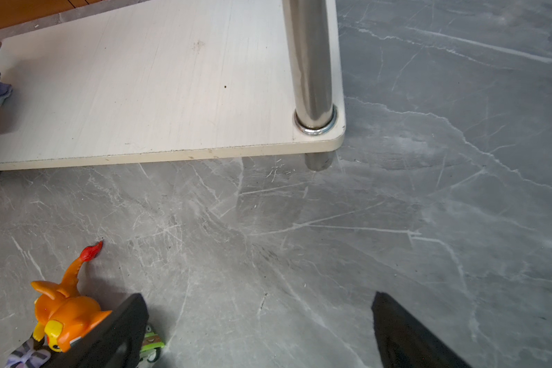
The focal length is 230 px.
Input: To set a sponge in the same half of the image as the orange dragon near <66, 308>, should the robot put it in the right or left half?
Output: Left
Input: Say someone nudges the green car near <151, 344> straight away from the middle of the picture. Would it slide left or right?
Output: Left
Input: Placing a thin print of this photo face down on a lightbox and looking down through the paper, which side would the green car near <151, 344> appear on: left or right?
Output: Right
